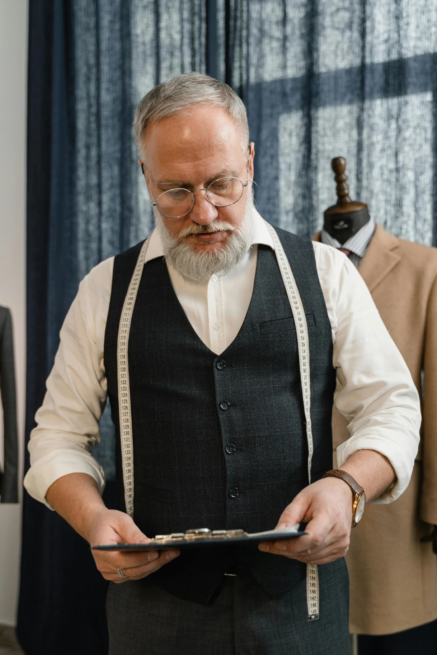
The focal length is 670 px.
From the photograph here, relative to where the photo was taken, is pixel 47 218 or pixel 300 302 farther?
pixel 47 218

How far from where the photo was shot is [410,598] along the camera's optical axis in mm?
1836

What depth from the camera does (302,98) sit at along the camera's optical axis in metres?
2.30

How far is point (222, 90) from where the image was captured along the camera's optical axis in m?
1.24

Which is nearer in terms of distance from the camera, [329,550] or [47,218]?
[329,550]

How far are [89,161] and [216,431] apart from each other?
70.2 inches

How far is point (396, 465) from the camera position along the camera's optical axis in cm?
113

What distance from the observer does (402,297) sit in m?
1.85

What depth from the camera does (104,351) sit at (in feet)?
4.19

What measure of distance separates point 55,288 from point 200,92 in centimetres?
159

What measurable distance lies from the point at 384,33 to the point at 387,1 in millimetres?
97

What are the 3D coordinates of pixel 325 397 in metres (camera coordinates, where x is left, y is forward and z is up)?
(-0.20, 1.25, -0.13)

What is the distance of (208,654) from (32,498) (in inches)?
68.7

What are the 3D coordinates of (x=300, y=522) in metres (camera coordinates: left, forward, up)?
(-0.13, 1.03, -0.30)

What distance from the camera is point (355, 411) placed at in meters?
1.28

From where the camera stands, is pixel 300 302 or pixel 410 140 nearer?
pixel 300 302

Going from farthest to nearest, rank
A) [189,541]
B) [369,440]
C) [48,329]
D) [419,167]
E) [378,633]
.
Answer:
[48,329] > [419,167] > [378,633] > [369,440] > [189,541]

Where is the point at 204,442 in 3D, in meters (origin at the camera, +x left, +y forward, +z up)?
(0.02, 1.17, -0.20)

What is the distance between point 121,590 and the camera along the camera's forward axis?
4.07 ft

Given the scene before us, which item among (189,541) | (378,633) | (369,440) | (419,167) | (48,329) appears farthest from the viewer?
(48,329)

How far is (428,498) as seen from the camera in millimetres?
1792

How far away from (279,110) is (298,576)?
5.46ft

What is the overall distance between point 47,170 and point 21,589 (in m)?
1.73
